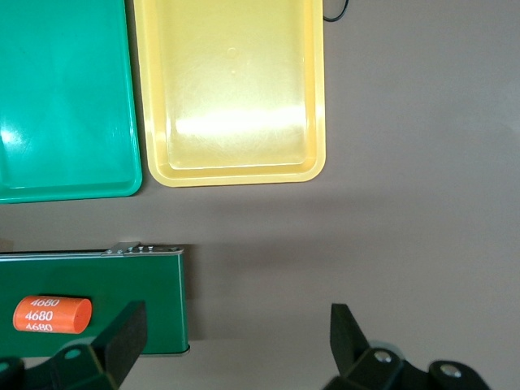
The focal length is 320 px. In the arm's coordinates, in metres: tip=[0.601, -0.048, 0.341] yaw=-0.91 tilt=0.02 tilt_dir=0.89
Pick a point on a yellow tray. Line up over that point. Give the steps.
Yellow tray: pixel (233, 99)
Going straight down, the gripper lands at: (254, 213)
Offset right in the picture: about -0.029 m
Offset up in the picture: about 0.177 m
Picture right, in the arm's axes = (cos(yaw), sin(yaw)) = (cos(-0.91), sin(-0.91)) = (0.614, -0.790)
Picture up, in the arm's axes = (-sin(yaw), cos(yaw)) = (0.790, 0.614)
Move = offset right * picture right + offset up * picture up = -0.029 * (0.614, -0.790) + 0.177 * (0.790, 0.614) = (0.122, 0.132) m
Target = tip + move = (0.601, -0.048) + (0.122, 0.132) = (0.723, 0.084) m
Length of the move = sqrt(0.122^2 + 0.132^2) = 0.180 m
Lined up to begin with (within 0.02 m)? 0.180 >= 0.02, so no
